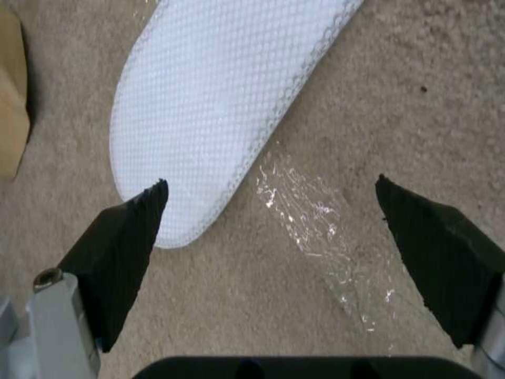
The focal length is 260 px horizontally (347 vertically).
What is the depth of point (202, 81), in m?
0.178
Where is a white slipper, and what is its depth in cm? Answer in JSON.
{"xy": [221, 100], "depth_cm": 17.3}
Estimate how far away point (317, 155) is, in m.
0.157
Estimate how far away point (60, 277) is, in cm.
6.8
